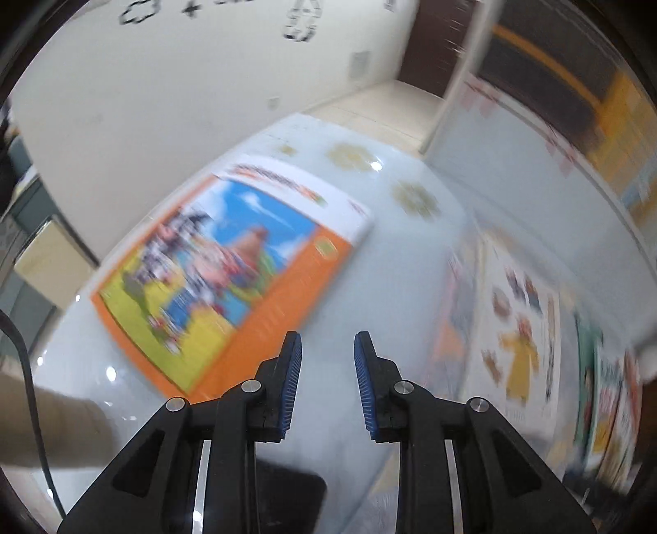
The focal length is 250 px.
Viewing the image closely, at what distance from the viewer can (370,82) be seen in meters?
2.259

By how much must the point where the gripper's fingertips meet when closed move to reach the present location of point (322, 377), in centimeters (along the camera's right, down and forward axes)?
(-0.3, 5.2, 7.0)

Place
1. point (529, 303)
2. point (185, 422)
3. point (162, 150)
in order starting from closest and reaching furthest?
point (185, 422)
point (529, 303)
point (162, 150)

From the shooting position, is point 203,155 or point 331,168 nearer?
point 331,168

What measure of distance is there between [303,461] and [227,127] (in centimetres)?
149.3

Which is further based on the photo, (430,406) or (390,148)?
(390,148)

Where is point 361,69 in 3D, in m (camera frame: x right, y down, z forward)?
(0.369, -2.091, 1.940)

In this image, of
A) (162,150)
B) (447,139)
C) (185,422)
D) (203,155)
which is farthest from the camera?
(203,155)

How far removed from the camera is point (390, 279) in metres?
0.258

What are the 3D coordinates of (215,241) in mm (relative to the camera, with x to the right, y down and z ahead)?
(-114, -34, 245)

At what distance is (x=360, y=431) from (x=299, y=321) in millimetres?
109

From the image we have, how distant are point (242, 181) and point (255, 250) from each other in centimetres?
10.9

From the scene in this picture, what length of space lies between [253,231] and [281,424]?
0.217m

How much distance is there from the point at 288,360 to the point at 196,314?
0.483 ft

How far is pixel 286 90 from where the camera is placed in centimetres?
136.2

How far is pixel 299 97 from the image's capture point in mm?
1512

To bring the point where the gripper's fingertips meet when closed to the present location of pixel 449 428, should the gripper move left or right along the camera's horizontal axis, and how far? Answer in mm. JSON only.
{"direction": "right", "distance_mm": 37}

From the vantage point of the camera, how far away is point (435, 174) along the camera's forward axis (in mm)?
380

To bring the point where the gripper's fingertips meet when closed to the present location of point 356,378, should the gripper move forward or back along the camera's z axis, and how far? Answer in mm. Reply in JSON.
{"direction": "forward", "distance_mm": 71}

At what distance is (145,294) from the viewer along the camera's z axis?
206 millimetres

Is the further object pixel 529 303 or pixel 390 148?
pixel 390 148

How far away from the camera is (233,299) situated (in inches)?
8.58

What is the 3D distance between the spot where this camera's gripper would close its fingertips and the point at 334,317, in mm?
100

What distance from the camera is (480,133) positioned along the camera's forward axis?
0.295m

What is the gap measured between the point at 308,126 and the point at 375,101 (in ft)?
7.807

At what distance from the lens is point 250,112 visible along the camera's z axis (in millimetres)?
1234

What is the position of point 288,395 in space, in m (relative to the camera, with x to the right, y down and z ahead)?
(-0.014, 0.045, 0.085)
